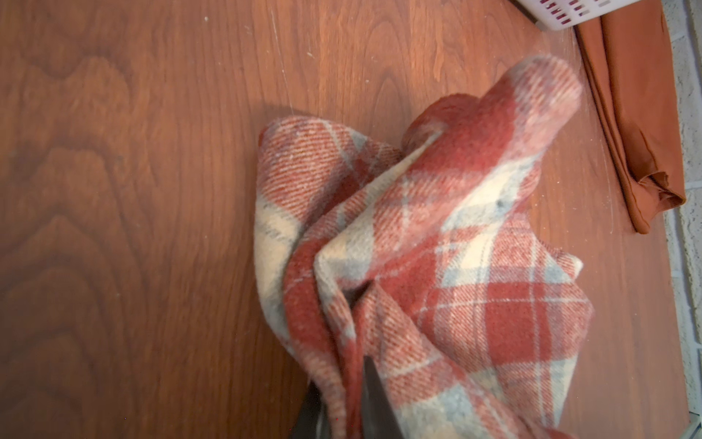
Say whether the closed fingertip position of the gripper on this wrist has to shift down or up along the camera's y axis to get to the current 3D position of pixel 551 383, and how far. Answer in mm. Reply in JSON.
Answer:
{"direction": "down", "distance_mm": 36}

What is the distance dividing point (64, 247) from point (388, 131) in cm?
14.9

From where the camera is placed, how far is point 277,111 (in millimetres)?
118

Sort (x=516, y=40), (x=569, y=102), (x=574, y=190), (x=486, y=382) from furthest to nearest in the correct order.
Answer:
(x=574, y=190)
(x=516, y=40)
(x=486, y=382)
(x=569, y=102)

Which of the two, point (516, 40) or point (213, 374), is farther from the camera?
point (516, 40)

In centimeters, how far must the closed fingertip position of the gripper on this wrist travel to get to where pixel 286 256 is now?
4.6

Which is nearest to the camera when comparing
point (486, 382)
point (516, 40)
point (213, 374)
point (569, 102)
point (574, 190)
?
point (569, 102)

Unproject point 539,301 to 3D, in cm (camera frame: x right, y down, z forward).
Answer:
(12.2, 4.5, 15.4)

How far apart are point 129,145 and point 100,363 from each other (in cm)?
7.1

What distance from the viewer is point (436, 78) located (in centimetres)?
17.6

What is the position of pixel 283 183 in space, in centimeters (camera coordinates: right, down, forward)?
(-2.6, -1.6, 10.3)

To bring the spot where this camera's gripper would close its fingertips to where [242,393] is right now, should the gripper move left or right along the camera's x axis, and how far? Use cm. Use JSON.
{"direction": "left", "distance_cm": 4.2}

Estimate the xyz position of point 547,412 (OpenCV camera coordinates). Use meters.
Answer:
(0.113, 0.098, 0.137)

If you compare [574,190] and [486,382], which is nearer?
[486,382]

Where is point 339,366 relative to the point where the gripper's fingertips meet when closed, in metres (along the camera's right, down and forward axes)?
(-0.002, -0.011, -0.022)

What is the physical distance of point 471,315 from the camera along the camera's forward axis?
0.137 m

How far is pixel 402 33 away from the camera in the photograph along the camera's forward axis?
16.4cm

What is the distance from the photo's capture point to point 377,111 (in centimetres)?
14.7

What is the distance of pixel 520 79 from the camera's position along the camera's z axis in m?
0.075

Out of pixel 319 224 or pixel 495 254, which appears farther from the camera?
pixel 495 254

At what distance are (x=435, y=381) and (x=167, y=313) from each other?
0.101 m

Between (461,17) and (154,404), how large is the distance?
0.291 metres

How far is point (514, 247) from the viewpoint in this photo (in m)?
0.153

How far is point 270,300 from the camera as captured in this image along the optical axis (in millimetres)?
96

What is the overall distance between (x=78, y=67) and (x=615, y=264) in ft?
1.587

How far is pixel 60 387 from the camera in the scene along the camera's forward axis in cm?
7.7

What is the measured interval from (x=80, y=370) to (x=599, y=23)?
1.934 feet
